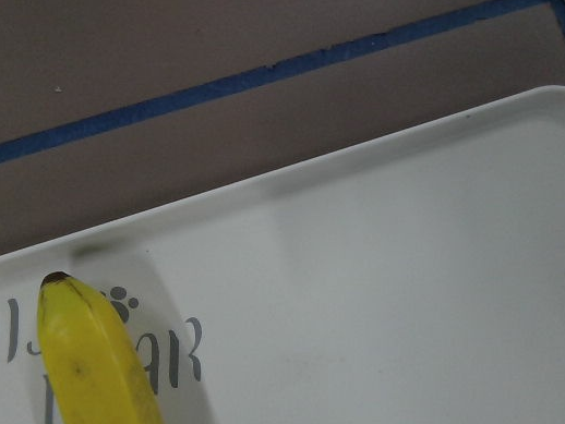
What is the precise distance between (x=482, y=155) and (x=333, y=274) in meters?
0.10

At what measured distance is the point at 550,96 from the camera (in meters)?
0.27

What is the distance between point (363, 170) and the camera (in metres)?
0.26

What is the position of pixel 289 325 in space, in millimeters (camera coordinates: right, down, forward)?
(3, 55, 248)

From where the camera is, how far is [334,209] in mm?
258

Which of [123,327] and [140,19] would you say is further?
[140,19]

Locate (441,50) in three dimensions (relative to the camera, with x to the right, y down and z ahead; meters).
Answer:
(0.085, -0.087, 0.277)

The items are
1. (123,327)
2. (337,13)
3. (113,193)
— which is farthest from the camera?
(337,13)

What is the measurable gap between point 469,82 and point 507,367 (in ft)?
0.49

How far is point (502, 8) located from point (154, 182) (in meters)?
0.21

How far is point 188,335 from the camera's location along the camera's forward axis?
9.56 inches

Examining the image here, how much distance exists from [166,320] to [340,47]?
0.551 ft

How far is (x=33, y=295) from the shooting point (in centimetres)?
23.8

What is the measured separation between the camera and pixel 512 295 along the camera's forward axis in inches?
10.24

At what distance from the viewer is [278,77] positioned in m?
0.27

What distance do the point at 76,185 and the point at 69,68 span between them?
62mm

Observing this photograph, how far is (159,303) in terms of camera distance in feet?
0.80

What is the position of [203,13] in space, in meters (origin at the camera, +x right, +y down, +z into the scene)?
(-0.042, -0.106, 0.268)

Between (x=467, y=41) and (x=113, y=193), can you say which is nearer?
(x=113, y=193)

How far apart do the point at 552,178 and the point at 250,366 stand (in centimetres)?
18.3

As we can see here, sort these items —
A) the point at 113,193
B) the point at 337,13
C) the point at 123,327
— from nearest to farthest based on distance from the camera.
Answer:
the point at 123,327 → the point at 113,193 → the point at 337,13

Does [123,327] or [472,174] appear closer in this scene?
[123,327]

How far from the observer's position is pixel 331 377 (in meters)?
0.25
